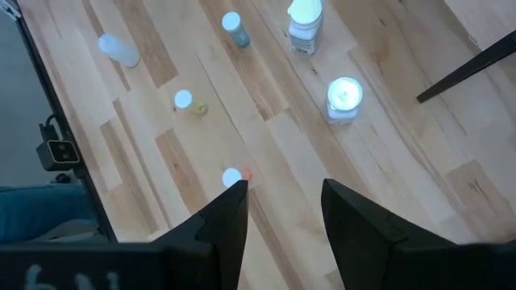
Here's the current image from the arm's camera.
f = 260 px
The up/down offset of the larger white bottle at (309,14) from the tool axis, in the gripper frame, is 0.096 m up.
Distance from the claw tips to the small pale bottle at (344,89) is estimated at 0.226 m.
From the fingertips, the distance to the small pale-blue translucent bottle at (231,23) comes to 0.318 m.
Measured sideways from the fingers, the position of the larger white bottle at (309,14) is 0.046 m to the right.
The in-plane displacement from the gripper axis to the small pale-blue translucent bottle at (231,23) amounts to 0.053 m to the left and 0.090 m up.
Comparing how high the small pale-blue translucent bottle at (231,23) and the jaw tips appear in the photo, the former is higher.
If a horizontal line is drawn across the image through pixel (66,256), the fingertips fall above it.
